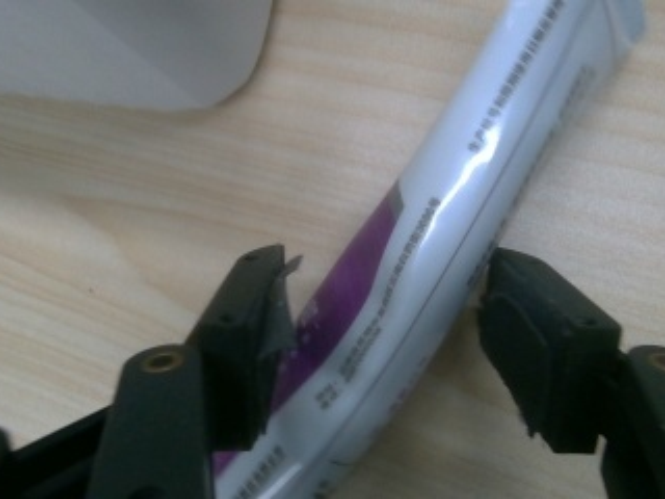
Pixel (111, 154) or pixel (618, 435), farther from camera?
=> Pixel (111, 154)
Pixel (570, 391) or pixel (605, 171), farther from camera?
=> Pixel (605, 171)
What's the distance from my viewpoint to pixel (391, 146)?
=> 0.125 metres
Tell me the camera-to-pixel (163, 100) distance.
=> 0.126 metres
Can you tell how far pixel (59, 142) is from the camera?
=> 0.144 metres
